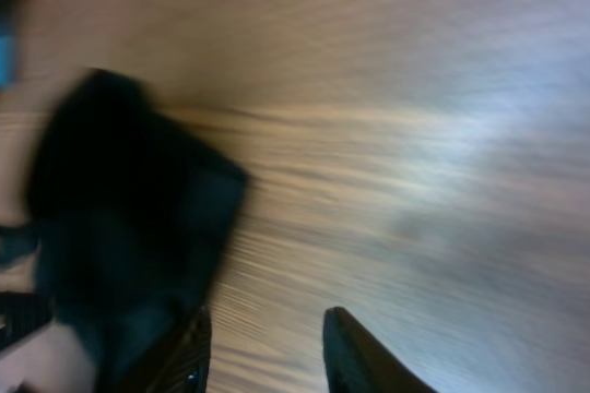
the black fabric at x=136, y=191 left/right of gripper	Left.
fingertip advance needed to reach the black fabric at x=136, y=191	180 mm.
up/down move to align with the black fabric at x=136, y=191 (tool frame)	Down by 41 mm.
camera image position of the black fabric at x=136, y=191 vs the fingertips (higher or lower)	Higher.
